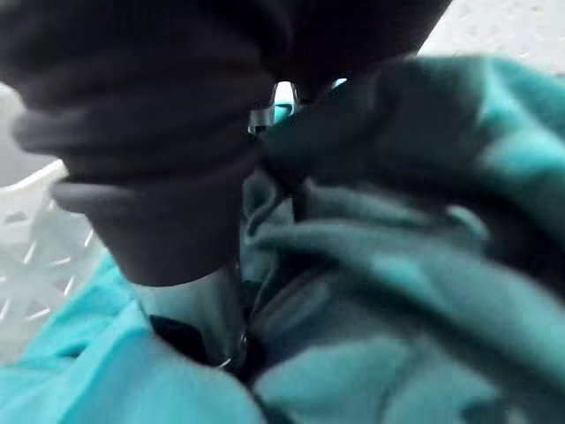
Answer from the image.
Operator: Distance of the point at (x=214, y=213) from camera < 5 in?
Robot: yes
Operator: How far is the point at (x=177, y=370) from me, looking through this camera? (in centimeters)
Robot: 6.1 cm
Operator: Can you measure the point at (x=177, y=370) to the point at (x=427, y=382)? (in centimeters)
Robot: 6.2 cm
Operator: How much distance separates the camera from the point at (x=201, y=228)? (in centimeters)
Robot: 6.1 cm
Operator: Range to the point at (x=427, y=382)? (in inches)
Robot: 2.7 in
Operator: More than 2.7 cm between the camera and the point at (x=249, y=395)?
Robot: yes
